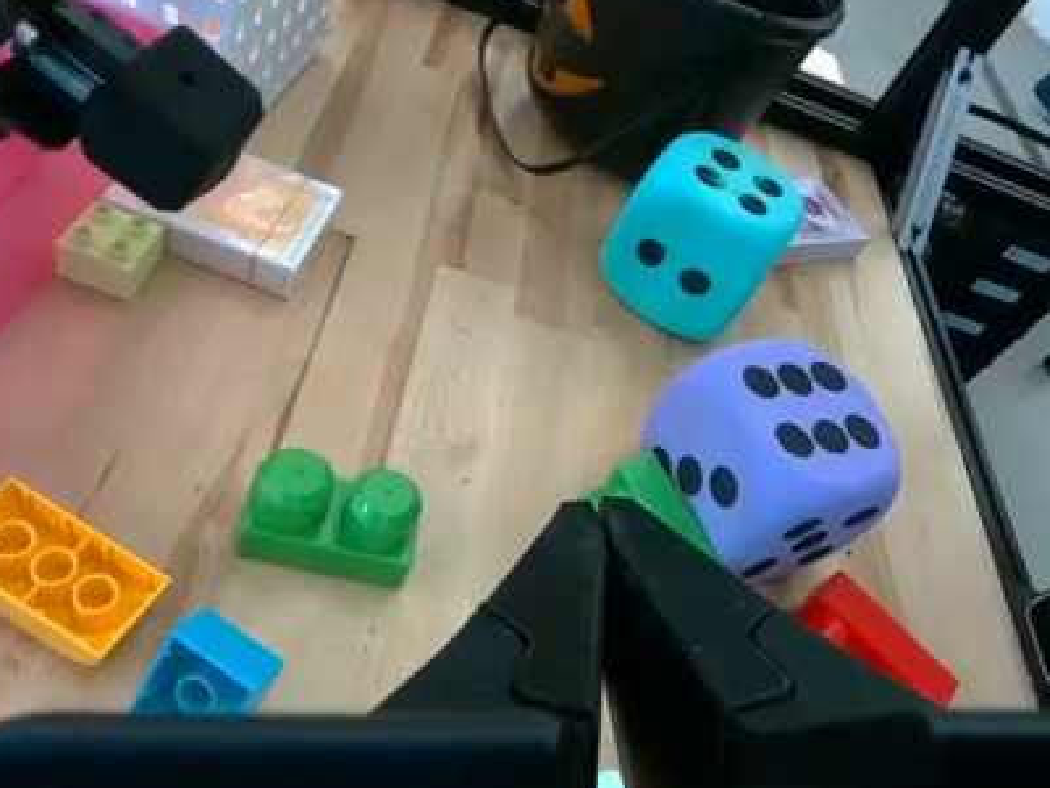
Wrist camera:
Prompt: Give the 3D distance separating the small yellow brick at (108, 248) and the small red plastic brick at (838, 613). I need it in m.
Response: Looks like 0.341 metres.

